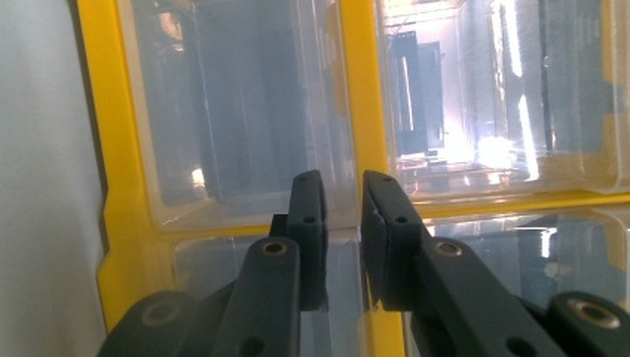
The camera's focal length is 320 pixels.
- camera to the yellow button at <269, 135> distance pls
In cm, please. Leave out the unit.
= No yellow button in this image
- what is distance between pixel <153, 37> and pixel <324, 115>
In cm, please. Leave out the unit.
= 6.6
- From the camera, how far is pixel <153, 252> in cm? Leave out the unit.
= 11.0
